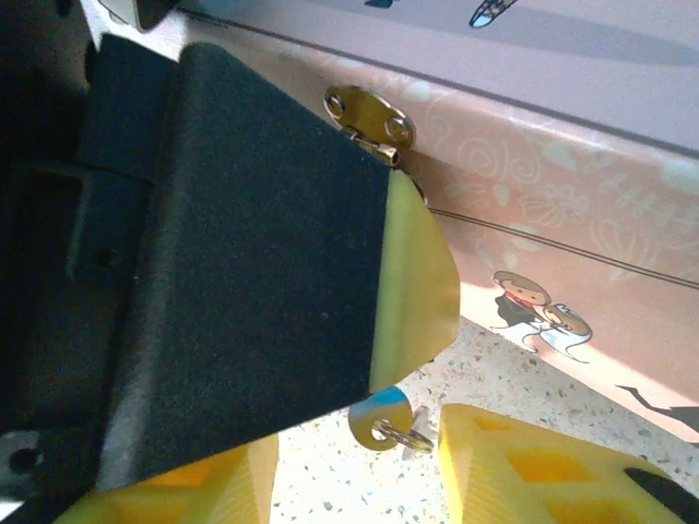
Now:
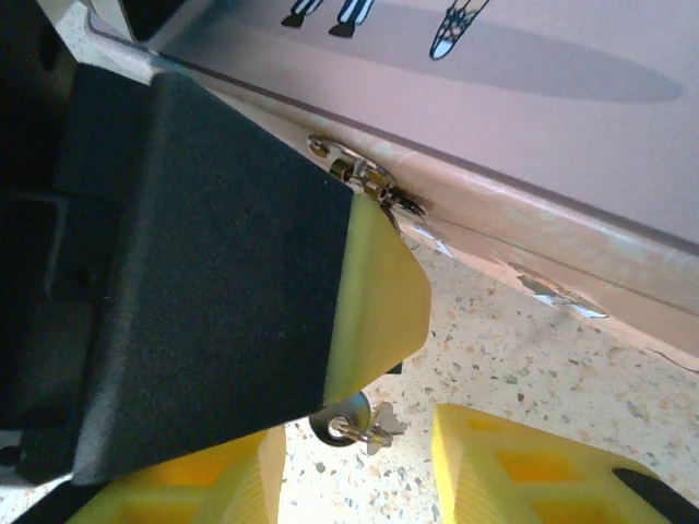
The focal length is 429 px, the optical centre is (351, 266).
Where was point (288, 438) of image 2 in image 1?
[298, 478]
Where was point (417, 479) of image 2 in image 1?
[415, 516]
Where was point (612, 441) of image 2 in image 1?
hidden
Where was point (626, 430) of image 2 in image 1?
hidden
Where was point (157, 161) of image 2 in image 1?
moved
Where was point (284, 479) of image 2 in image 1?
[293, 516]
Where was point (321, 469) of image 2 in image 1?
[329, 508]
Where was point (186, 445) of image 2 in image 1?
on the gripper
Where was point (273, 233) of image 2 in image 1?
moved
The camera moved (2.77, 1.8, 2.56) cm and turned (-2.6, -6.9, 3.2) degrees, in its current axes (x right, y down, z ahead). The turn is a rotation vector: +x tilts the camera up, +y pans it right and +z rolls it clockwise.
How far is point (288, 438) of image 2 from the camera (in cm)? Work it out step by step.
Match in image 1: (298, 478)
Lens distortion: small
Without the rotation = (298, 478) rotated by (2.6, 6.9, -3.2) degrees = (362, 454)
Disparity in x = 362 − 288 = 74 px
Pixels from centre = 362 − 351 = 11 px
Depth = (focal length × move right − pixels from centre × move ahead) / disparity = (429 × 2.77 − 11 × 2.56) / 74 = (1188.33 − 28.16) / 74 = 1160.17 / 74 = 15.7 cm
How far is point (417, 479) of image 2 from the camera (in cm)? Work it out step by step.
Match in image 1: (415, 516)
Lens distortion: small
Without the rotation = (415, 516) rotated by (2.6, 6.9, -3.2) degrees = (480, 492)
Disparity in x = 480 − 417 = 63 px
Pixels from centre = 480 − 351 = 129 px
Depth = (focal length × move right − pixels from centre × move ahead) / disparity = (429 × 2.77 − 129 × 2.56) / 63 = (1188.33 − 330.24) / 63 = 858.09 / 63 = 13.6 cm
